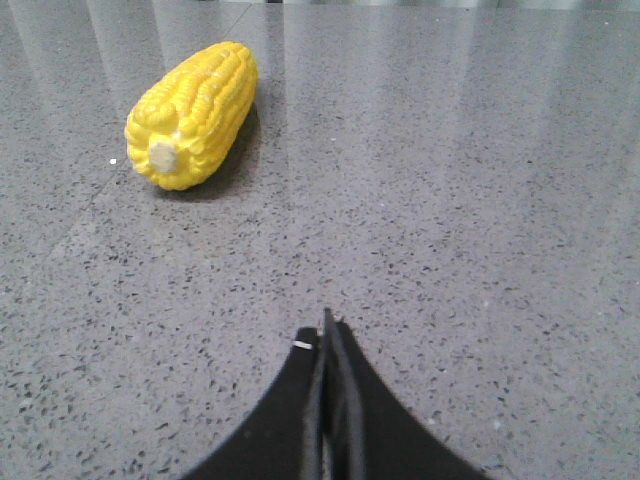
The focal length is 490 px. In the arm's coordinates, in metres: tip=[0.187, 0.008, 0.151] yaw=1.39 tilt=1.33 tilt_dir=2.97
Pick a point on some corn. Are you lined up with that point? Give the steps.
Corn: pixel (183, 125)
Going straight down, the gripper lands at: (333, 469)
Offset right in the image: about -0.066 m
Offset up in the image: about 0.140 m
Image right, in the arm's axes = (cos(yaw), sin(yaw)) = (cos(1.39), sin(1.39)) = (0.180, 0.984)
Image up, in the arm's axes = (-sin(yaw), cos(yaw)) = (-0.984, 0.180)
Move = offset right * image right + offset up * image up = -0.066 * (0.180, 0.984) + 0.140 * (-0.984, 0.180) = (-0.150, -0.040) m
Goal = tip + move = (0.187, 0.008) + (-0.150, -0.040) = (0.037, -0.032) m
Length of the move = sqrt((-0.150)^2 + (-0.040)^2) = 0.155 m
Lined up (within 0.02 m)? 0.155 >= 0.02, so no
